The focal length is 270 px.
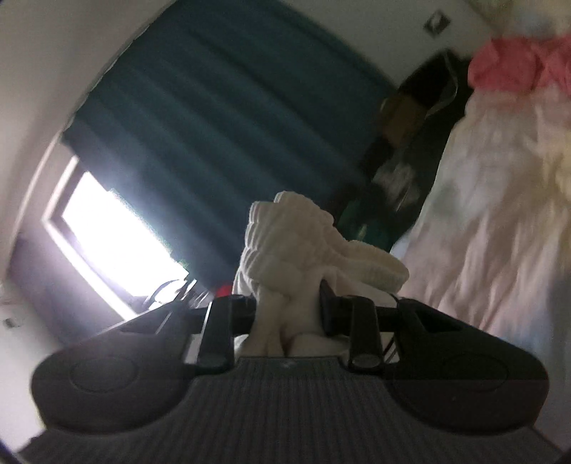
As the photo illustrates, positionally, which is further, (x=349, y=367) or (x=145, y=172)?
(x=145, y=172)

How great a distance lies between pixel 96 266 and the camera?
1.68 m

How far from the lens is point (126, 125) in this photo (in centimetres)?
149.0

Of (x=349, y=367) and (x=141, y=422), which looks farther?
(x=349, y=367)

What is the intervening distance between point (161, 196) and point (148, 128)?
477 mm

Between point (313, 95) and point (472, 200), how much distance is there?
1.36 meters

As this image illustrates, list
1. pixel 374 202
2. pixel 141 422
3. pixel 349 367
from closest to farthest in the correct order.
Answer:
pixel 141 422 < pixel 349 367 < pixel 374 202

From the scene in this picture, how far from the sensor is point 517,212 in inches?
10.85

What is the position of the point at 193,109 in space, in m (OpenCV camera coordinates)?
(-0.618, -0.748, 1.505)

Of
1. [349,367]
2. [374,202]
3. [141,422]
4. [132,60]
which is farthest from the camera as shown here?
[132,60]

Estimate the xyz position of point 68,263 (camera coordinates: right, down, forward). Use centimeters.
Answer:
(-185.6, 30.5, 163.4)

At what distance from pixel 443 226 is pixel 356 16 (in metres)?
1.43

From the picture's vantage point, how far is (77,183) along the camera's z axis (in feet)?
5.38

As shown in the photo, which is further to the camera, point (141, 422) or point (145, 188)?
point (145, 188)

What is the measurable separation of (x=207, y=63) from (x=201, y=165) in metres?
0.72

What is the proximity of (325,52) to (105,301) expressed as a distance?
241.2 centimetres

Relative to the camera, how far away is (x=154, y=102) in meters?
1.49

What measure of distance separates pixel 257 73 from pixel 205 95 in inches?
14.04

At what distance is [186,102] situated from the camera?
1500 millimetres

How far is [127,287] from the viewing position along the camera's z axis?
1.69 meters

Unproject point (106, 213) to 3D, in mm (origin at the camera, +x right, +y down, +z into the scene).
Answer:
(-1392, -104, 1661)

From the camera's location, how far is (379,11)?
3.317 feet

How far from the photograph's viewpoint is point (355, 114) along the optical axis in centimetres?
148.8
